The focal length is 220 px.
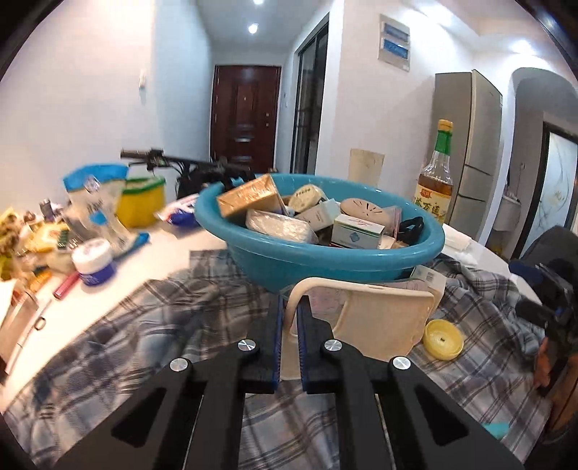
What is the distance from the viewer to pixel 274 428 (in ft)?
0.408

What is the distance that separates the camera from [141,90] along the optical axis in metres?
0.827

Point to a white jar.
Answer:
(92, 260)

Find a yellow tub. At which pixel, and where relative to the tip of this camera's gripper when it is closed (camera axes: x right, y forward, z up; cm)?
[143,202], offset (-29.1, 24.1, 11.9)

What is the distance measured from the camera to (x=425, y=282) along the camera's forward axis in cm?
23.1

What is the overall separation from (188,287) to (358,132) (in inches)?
63.28

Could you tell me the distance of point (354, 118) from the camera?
137.9cm

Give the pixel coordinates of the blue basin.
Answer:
(325, 256)

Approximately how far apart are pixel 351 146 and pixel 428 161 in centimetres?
77.8

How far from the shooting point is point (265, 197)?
188 millimetres

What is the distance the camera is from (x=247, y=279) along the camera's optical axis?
274mm

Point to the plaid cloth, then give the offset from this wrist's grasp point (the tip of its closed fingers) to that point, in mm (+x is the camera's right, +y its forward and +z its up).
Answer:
[180, 325], offset (-98, 44, -39)

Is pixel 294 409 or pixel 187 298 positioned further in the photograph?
pixel 187 298

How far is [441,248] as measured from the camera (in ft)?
0.623

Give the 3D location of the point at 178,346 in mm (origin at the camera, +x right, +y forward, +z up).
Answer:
(-97, 163, -90)

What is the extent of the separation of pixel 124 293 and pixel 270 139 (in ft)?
13.238

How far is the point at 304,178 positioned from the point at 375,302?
1.127ft

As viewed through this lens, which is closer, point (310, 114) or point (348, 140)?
point (348, 140)

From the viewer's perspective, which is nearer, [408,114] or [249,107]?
[408,114]

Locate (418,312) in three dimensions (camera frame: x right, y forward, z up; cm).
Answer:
(10.6, 15.3, -5.6)

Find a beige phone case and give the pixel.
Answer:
(382, 318)

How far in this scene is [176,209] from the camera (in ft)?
1.315
